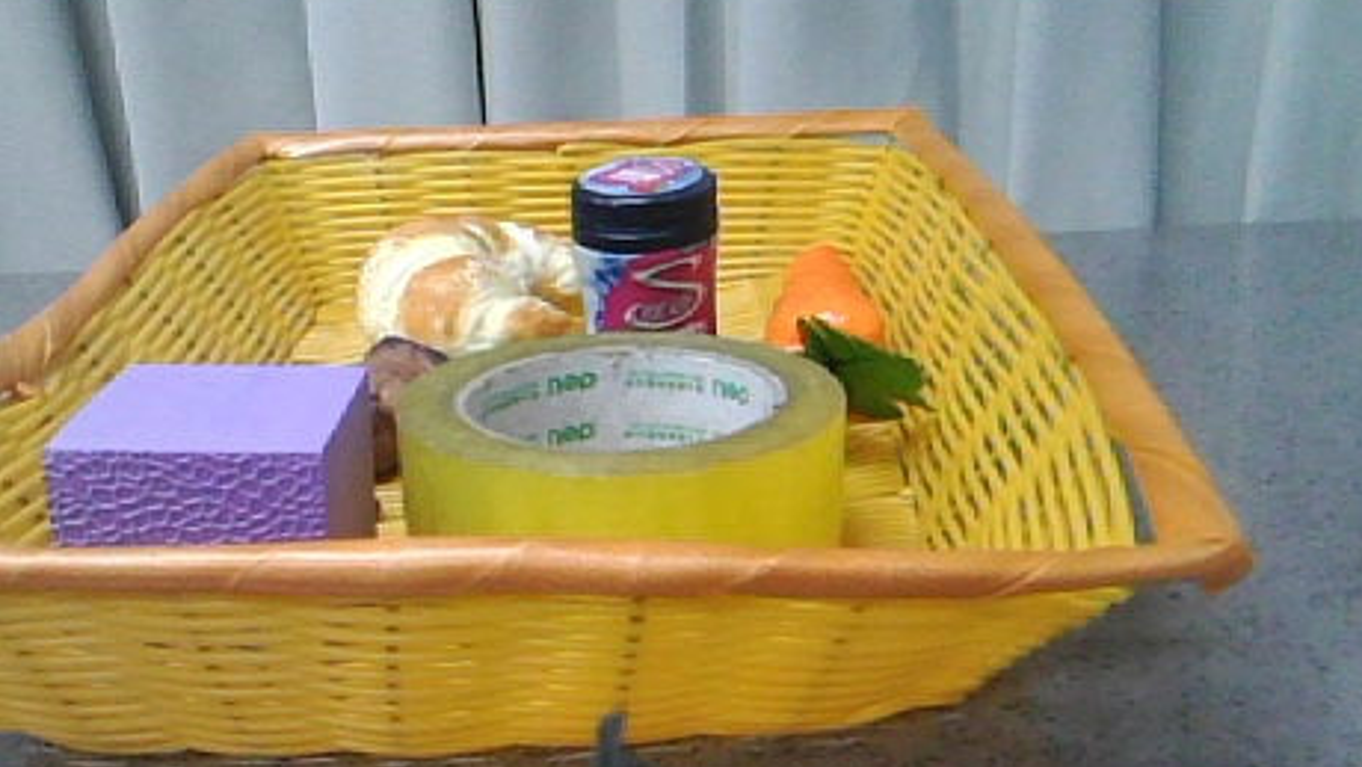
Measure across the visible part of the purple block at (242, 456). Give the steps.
Physical size: about 7.4 cm
Edge pixels: (45, 456), (371, 456)
Apparent size = 371 - 45 = 326 px
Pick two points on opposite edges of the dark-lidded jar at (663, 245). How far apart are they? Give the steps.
Physical size: about 4.4 cm
Edge pixels: (575, 245), (715, 245)
Apparent size = 715 - 575 = 140 px
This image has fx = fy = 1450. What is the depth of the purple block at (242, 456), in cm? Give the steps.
Depth = focal length * physical size / apparent size = 1450 * 7.4 / 326 = 32.9 cm
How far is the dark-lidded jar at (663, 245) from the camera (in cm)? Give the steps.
Depth = focal length * physical size / apparent size = 1450 * 4.4 / 140 = 45.6 cm
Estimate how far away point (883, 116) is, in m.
0.60
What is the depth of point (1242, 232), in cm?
71.5
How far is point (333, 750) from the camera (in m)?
0.32
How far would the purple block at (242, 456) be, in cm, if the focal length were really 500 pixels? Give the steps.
Depth = focal length * physical size / apparent size = 500 * 7.4 / 326 = 11.3 cm
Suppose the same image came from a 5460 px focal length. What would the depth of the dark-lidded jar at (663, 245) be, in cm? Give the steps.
Depth = focal length * physical size / apparent size = 5460 * 4.4 / 140 = 171.6 cm
